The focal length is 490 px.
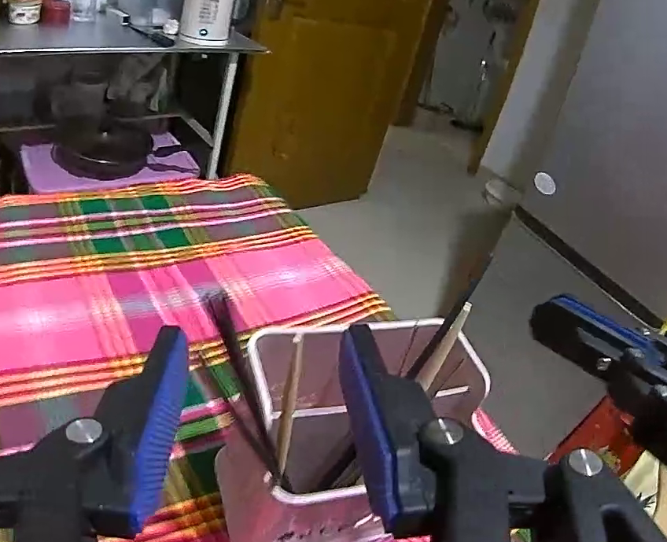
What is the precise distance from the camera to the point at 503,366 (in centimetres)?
126.1

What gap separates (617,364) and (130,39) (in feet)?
4.31

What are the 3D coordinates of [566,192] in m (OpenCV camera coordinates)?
(0.553, -0.167, 1.034)

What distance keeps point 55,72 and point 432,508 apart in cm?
159.1

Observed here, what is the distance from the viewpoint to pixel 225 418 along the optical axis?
377mm

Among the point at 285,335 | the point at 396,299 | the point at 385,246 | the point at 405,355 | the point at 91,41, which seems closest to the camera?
the point at 285,335

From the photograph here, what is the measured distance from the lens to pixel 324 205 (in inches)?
84.32

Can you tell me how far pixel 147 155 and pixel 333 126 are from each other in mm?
833

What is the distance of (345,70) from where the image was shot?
1.73 meters

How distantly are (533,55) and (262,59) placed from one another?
1909 millimetres

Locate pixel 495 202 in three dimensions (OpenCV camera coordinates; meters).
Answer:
(0.983, -0.387, 2.794)

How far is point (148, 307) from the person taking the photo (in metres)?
0.44

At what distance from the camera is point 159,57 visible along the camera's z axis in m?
1.41

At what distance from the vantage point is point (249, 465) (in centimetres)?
26.6

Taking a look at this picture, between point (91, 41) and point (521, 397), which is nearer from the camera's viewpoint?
point (91, 41)

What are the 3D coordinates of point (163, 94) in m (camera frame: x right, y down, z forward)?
(-0.575, -0.605, 1.511)

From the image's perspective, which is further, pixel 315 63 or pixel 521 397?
pixel 315 63

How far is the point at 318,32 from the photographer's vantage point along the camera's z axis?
1.53 m

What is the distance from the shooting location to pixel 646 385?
0.14 meters

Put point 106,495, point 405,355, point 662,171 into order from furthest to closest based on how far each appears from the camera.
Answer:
point 662,171 > point 405,355 > point 106,495

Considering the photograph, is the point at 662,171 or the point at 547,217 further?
the point at 547,217

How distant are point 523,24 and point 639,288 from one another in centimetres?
222.9

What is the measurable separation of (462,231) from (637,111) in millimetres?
1522
